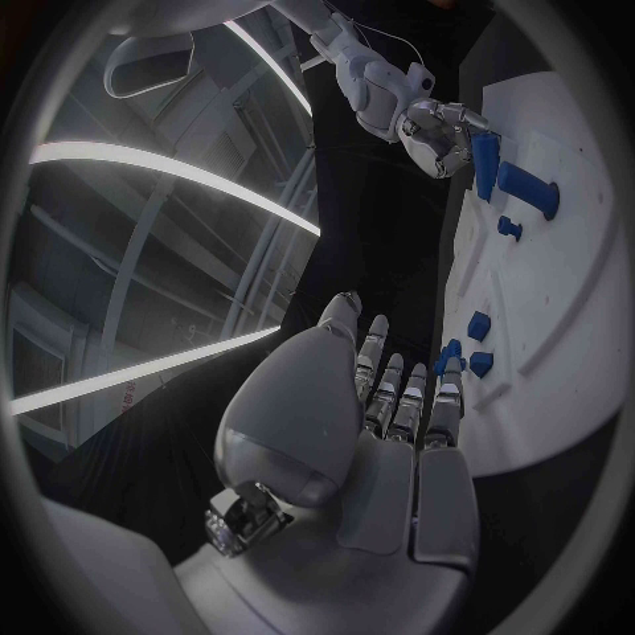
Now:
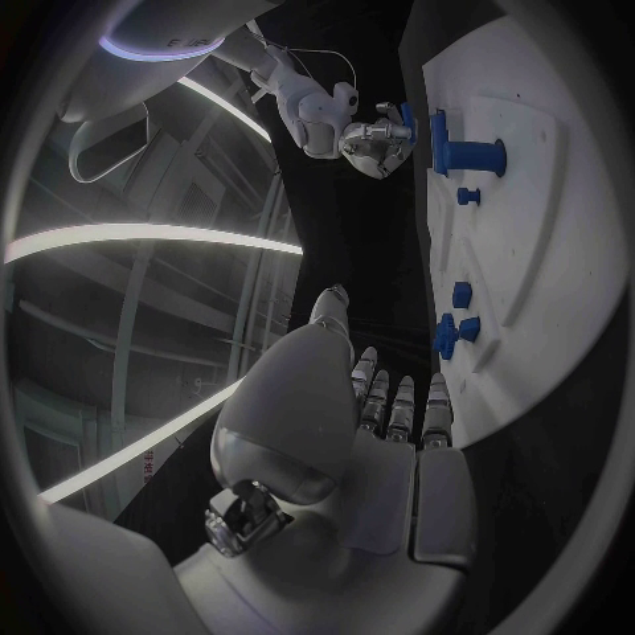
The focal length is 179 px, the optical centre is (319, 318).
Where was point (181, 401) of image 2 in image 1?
[172, 343]
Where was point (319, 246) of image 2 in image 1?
[336, 234]
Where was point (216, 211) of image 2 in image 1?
[242, 166]
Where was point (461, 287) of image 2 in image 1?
[479, 318]
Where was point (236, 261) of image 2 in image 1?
[252, 221]
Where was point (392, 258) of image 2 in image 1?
[407, 268]
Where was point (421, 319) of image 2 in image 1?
[422, 338]
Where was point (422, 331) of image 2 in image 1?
[420, 350]
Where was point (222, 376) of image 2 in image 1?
[217, 330]
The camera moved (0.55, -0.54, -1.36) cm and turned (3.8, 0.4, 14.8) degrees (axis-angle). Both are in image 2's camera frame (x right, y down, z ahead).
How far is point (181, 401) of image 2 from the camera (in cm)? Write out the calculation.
Match in image 1: (172, 343)
Lens distortion: too large to triangulate
Depth by eye: about 196.8 cm
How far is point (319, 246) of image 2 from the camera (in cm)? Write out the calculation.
Match in image 1: (336, 234)
Lens distortion: too large to triangulate
Depth by eye: about 165.7 cm
